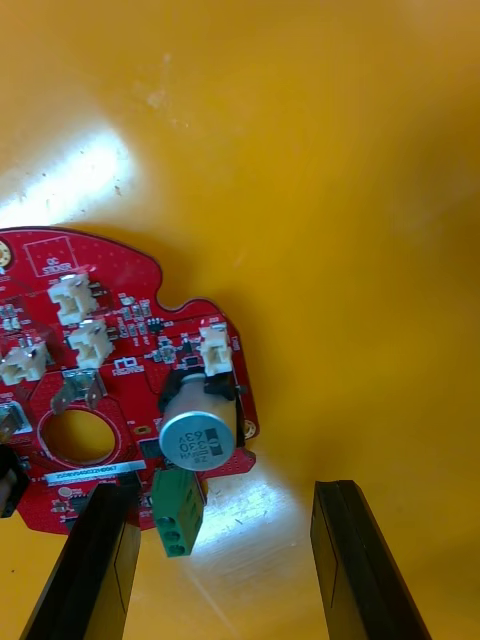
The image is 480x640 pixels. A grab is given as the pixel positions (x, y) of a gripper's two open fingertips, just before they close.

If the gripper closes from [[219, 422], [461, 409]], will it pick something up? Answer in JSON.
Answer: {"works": false, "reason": "finger_hits_object"}

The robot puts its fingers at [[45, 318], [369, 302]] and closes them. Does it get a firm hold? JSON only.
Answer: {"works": false, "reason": "slips"}

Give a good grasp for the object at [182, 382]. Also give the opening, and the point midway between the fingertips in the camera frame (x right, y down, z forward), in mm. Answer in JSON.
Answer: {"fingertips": [[113, 405], [288, 381]], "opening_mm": 41, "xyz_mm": [-7, 19, 89]}

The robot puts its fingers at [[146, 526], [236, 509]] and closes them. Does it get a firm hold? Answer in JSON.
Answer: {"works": true}

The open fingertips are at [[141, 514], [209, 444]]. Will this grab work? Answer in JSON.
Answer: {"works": false, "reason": "slips"}

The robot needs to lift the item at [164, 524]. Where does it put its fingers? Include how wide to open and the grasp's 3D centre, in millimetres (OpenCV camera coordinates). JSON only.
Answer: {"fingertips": [[125, 511], [241, 487]], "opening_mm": 32, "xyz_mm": [-13, 50, 104]}

